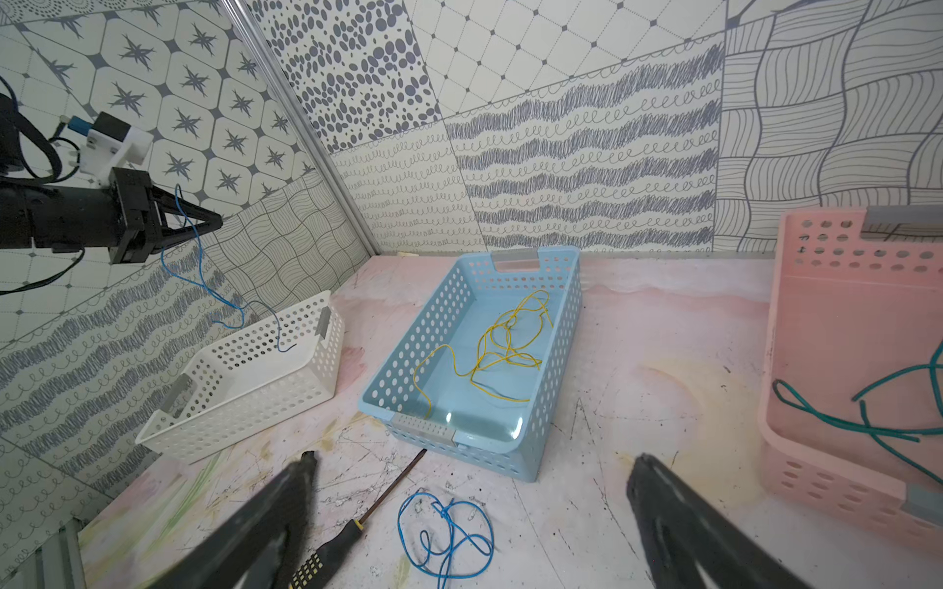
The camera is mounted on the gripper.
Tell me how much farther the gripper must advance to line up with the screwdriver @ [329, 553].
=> Roughly 0.120 metres.
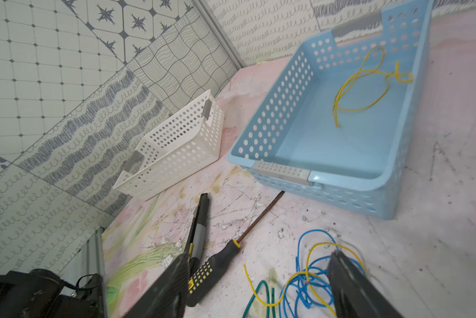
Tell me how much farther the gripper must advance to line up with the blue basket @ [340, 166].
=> Roughly 0.174 metres.
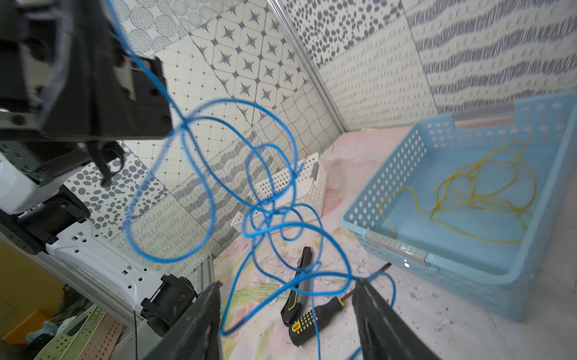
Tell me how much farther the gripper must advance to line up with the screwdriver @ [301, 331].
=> Roughly 0.110 metres.
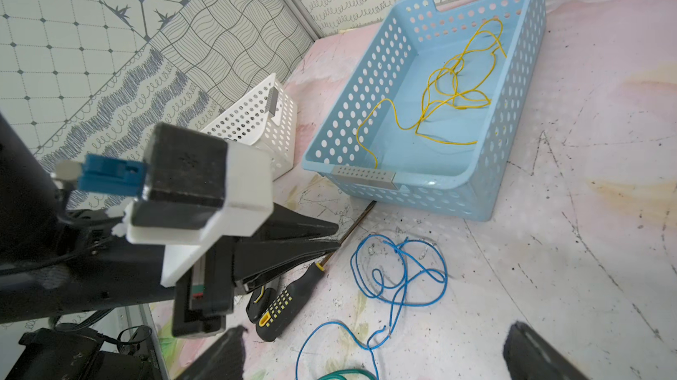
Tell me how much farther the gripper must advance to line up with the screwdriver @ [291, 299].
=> Roughly 0.159 metres.
